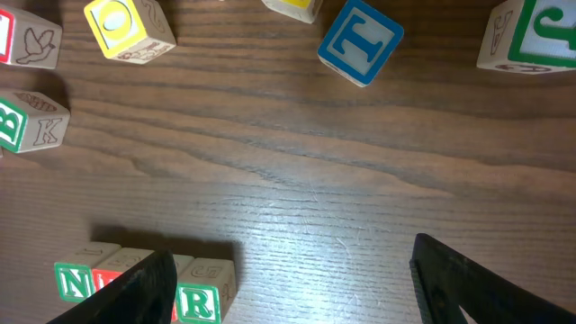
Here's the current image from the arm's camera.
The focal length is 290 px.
**Question:** Could the gripper sweep through the whole right half of the photo and hit the light-wood cube near (34, 118)?
**Answer:** no

**Question:** If you crop this photo a little at a time from the top edge, which of the green-lettered cube near (73, 268) or the light-wood cube near (34, 118) gets cut off first?
**Answer:** the light-wood cube

**Question:** If you push the light-wood cube near (34, 118) sideways from its left side, as seen from the camera, does it move toward the gripper or away from the gripper?
**Answer:** toward the gripper

**Question:** To push the green-lettered cube near (73, 268) off the nearer of the photo's left and right edges, which side of it do I poke, left or right?
**Answer:** right

